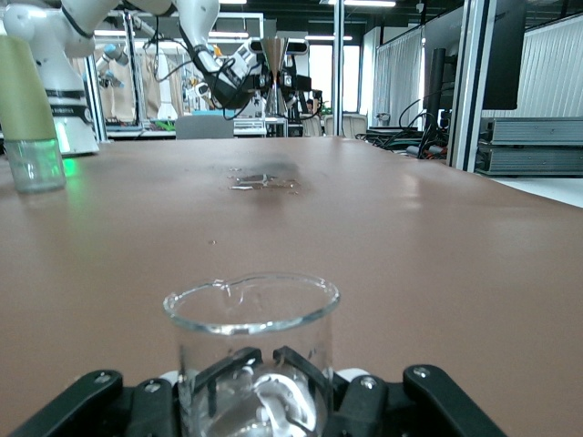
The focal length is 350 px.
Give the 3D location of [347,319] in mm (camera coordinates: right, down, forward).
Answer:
(34, 62, 220)

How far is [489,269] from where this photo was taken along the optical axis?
28.5 cm

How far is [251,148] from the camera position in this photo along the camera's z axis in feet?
4.18

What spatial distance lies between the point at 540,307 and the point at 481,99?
1.752 feet

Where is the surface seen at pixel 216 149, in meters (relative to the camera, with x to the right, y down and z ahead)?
(-0.274, -0.248, 1.249)

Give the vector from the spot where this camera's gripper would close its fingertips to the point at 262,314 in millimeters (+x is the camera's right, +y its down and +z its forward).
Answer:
(-5, -13, 11)

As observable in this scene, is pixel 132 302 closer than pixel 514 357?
No

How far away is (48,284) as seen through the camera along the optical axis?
26.8cm

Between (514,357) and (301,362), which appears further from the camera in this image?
(514,357)

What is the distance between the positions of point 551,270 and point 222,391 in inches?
11.55

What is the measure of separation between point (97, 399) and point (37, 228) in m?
0.39

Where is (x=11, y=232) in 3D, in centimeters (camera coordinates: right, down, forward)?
(-31.2, 1.4, 38.5)

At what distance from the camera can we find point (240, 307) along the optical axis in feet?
0.60

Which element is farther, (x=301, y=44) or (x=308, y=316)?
(x=301, y=44)

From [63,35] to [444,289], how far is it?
1.18 meters

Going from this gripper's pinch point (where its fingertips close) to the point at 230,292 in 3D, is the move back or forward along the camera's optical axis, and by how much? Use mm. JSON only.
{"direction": "forward", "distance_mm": 25}

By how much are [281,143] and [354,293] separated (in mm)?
1286

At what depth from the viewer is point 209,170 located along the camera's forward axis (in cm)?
79.5

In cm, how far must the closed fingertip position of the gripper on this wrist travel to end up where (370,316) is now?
8.3

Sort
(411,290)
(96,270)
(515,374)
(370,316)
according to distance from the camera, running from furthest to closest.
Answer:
(96,270) → (411,290) → (370,316) → (515,374)

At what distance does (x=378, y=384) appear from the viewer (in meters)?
0.11

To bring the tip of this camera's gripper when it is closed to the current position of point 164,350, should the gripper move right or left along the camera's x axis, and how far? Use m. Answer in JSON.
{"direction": "left", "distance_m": 0.060}

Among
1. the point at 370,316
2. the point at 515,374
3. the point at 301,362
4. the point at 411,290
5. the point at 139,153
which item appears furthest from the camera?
the point at 139,153

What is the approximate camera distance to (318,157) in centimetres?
99.2

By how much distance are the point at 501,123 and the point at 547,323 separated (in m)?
0.65

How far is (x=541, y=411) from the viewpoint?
149 millimetres

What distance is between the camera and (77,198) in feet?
1.76
